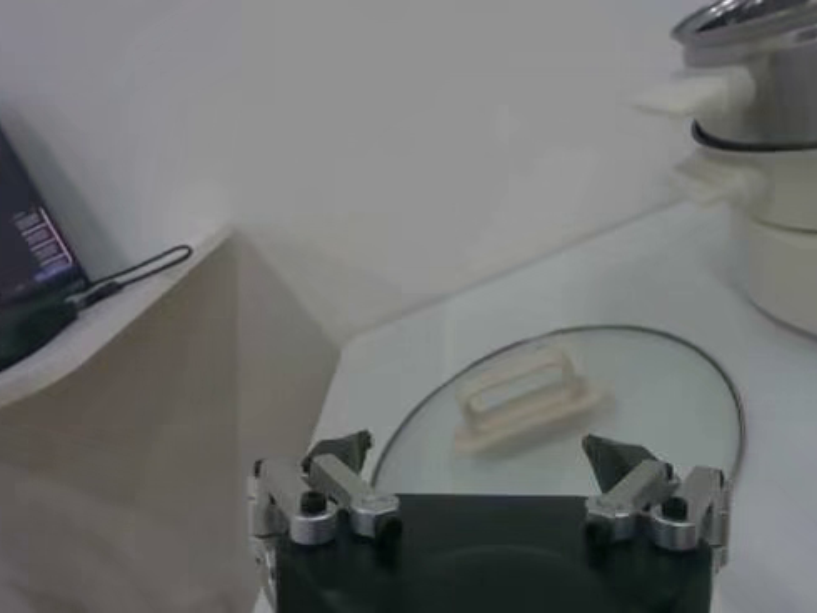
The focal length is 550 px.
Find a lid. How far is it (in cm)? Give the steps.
Position in the image: (624, 383)
Edges: (414, 410), (741, 410)
Size in pixels = 741 - 414 = 327 px
Physical size: about 27.0 cm
Depth = focal length * physical size / size in pixels = 550 * 27.0 / 327 = 45.4 cm
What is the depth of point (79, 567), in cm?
88.5
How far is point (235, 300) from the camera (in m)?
0.71
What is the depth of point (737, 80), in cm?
30.8
